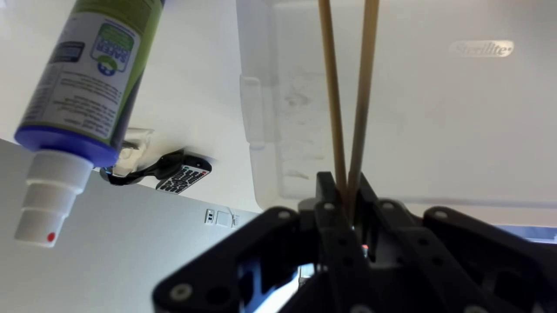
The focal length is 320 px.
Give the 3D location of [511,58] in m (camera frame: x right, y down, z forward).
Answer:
(0.160, -0.069, 0.222)

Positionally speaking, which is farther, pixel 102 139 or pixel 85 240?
pixel 85 240

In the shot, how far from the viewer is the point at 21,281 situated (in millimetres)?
1595

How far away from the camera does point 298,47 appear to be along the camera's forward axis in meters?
0.231

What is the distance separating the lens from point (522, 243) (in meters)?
0.104

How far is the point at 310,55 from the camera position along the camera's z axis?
0.234m

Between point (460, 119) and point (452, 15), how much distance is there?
0.078 metres

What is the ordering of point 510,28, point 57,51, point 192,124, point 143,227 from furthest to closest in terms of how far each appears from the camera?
point 143,227 > point 192,124 > point 510,28 > point 57,51

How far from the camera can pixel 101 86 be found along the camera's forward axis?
179mm

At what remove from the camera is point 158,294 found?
3.19 inches

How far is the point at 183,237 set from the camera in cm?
241.7

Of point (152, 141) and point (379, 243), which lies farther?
point (152, 141)

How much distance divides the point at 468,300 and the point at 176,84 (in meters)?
0.339

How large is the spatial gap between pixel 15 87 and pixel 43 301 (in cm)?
178.1

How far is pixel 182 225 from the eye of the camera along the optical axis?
7.948ft

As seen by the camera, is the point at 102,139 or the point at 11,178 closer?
the point at 102,139

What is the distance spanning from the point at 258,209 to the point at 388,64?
2.285ft

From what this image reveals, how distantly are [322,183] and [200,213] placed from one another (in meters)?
2.553

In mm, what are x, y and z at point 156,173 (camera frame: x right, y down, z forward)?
(-212, 27, 543)

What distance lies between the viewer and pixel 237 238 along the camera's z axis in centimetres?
10.6

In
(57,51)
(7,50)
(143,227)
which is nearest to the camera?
(57,51)

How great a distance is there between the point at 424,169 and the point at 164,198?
7.542 feet

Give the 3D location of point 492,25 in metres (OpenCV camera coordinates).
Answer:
(0.141, -0.088, 0.213)
